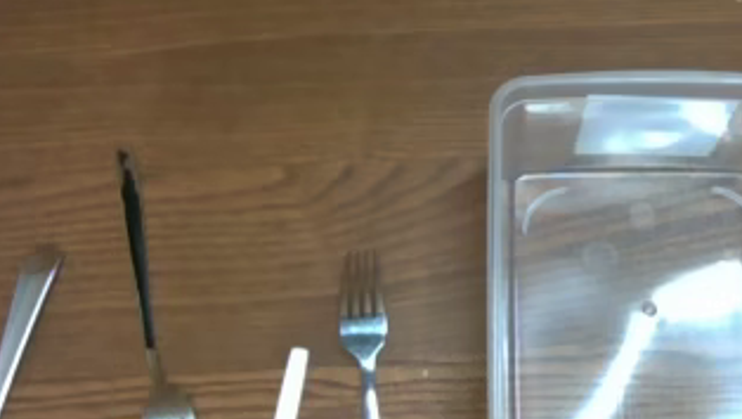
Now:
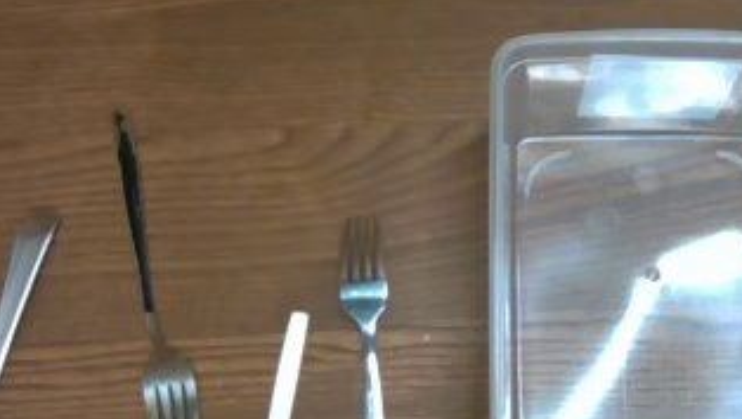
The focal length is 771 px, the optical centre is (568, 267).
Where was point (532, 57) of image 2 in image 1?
[530, 98]
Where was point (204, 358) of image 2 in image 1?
[204, 394]
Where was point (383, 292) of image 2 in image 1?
[383, 328]
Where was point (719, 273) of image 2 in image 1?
[715, 307]
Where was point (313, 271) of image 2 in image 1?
[313, 307]
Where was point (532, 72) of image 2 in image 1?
[530, 111]
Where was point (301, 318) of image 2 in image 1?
[301, 354]
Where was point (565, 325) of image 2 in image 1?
[563, 360]
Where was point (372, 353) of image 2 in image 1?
[371, 389]
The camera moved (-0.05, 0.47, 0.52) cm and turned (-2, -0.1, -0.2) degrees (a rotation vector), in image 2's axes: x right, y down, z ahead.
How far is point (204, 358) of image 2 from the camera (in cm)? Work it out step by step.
Same point in image 1: (204, 394)
Lens distortion: small
Without the rotation = (204, 394) rotated by (2, 0.1, 0.2) degrees = (207, 365)
Parallax in y = 365 - 358 = 7 px, too small to triangulate
Estimated depth ~ 41.7 cm
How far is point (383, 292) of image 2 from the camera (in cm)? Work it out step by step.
Same point in image 1: (383, 328)
Lens distortion: small
Without the rotation = (383, 328) rotated by (2, 0.1, 0.2) degrees = (385, 300)
Parallax in y = 300 - 292 = 8 px, too small to triangulate
Estimated depth ~ 43.0 cm
